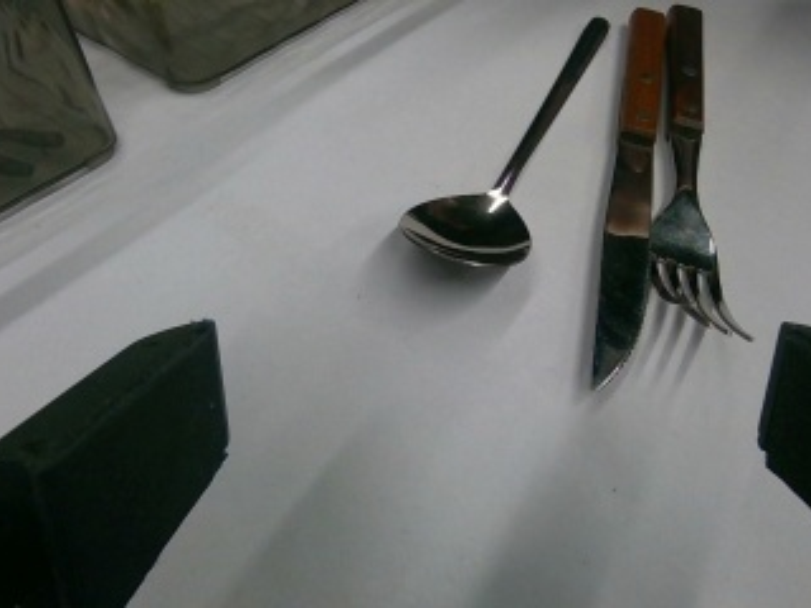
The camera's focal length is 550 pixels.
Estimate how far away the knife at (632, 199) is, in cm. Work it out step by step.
Actual size: about 1.4 cm
Edge pixels: (608, 198), (649, 201)
Size in pixels = sqrt((649 - 608)^2 + (201 - 198)^2) = 41 px
Distance from the camera = focal length * actual size / size in pixels = 550 * 1.4 / 41 = 18.8 cm
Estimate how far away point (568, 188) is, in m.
0.19
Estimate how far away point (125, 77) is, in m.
0.19
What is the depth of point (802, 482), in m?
0.08
